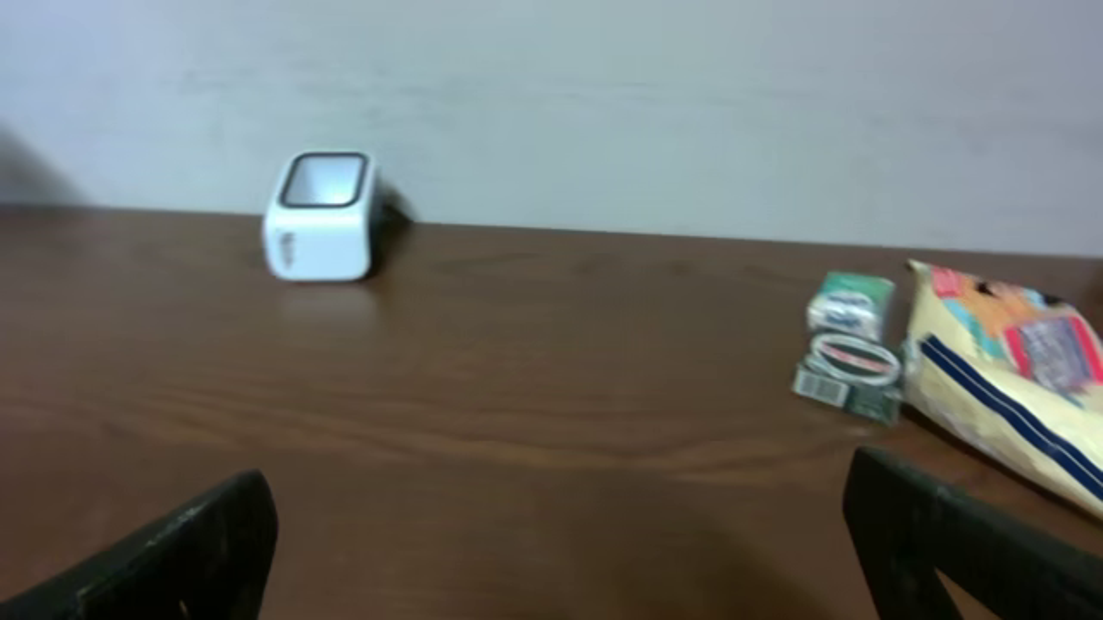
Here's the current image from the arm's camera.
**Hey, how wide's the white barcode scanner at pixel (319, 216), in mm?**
92 millimeters

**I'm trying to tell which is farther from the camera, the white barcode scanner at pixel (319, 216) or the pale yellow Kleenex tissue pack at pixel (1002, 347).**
The white barcode scanner

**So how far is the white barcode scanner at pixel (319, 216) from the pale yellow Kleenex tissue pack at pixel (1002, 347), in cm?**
51.9 centimeters

